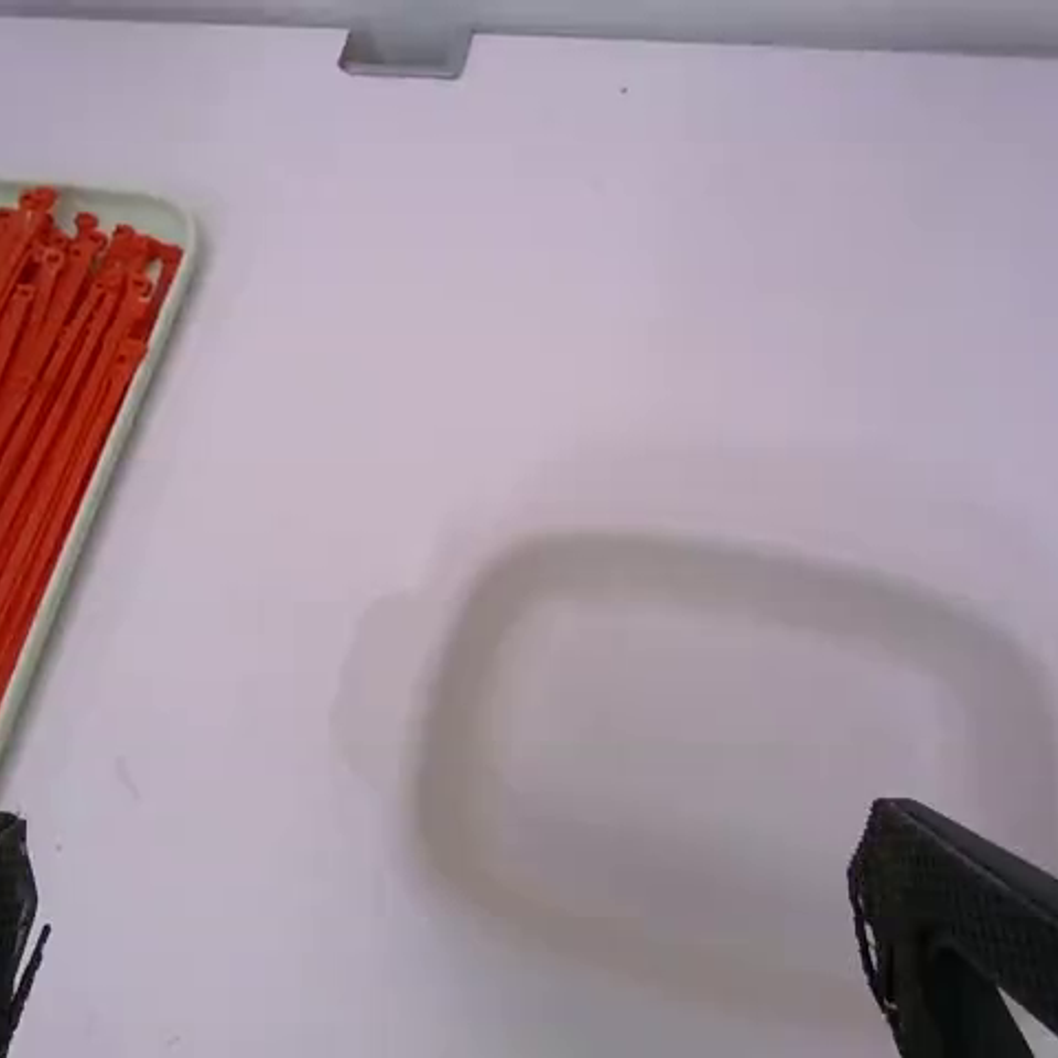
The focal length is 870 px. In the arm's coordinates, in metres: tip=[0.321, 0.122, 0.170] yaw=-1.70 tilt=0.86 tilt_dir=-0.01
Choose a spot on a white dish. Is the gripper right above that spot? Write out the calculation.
White dish: at (728, 563)
Where the gripper would land: (533, 884)
Error right in the image: about 0.070 m
Error up in the image: about 0.101 m
Image right, in the arm's axes = (cos(yaw), sin(yaw)) = (cos(-1.70), sin(-1.70)) = (-0.129, -0.992)
Image up, in the arm's axes = (-sin(yaw), cos(yaw)) = (0.992, -0.129)
Move = error right * image right + error up * image up = 0.070 * (-0.129, -0.992) + 0.101 * (0.992, -0.129) = (0.091, -0.082) m
Goal = tip + move = (0.321, 0.122) + (0.091, -0.082) = (0.412, 0.040) m
Length of the move = sqrt(0.091^2 + (-0.082)^2) = 0.122 m
Lined up (within 0.02 m)? 0.122 >= 0.02, so no
